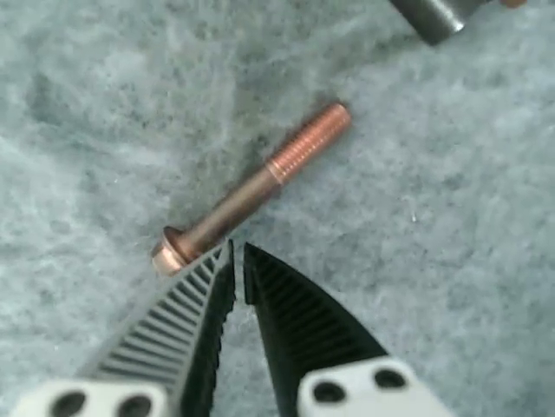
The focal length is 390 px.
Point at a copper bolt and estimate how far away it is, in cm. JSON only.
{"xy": [261, 178], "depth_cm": 12.7}
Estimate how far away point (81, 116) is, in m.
0.12
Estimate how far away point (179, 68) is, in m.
0.12
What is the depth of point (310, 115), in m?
0.12
